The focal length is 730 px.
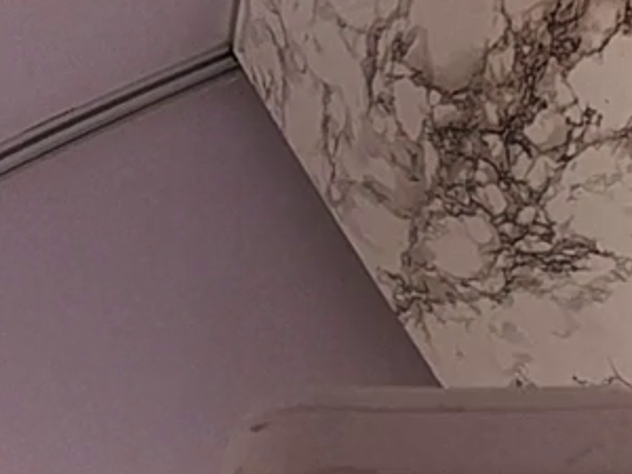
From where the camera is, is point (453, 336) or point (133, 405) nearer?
point (453, 336)

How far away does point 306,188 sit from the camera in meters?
0.86

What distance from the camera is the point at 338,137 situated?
0.67 m

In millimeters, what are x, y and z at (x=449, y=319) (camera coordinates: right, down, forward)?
(119, 74, 639)

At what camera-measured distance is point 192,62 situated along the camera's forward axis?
0.87 meters

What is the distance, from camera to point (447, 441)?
6.6 centimetres

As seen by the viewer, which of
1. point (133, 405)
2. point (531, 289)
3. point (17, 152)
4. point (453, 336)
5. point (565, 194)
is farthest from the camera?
point (17, 152)

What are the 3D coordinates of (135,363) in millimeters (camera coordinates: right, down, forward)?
(-198, 137, 772)

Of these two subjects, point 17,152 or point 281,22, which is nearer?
point 281,22

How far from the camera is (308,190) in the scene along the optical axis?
2.826 feet

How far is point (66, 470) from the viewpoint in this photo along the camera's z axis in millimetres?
722

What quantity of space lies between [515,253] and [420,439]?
0.45 meters

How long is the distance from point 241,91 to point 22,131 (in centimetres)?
27.5

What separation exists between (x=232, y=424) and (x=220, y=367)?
2.48 inches

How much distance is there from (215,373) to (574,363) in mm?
415

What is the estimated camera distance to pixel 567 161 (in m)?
0.40

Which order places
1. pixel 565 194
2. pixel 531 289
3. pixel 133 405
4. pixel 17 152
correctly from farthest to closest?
pixel 17 152 > pixel 133 405 > pixel 531 289 > pixel 565 194

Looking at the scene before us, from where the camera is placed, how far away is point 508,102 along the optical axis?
16.53 inches

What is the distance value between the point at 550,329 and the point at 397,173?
18.4cm

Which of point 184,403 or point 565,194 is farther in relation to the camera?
point 184,403

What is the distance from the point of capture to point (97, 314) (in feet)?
2.57

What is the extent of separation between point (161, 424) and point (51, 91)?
382 millimetres

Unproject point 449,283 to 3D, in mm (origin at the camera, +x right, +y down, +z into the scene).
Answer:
(112, 39, 604)
